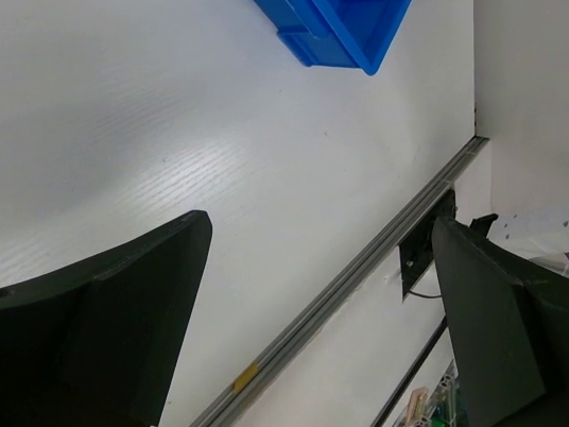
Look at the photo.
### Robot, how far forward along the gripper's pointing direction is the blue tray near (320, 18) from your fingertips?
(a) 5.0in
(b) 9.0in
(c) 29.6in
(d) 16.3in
b

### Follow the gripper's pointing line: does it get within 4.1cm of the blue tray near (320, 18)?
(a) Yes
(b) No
b

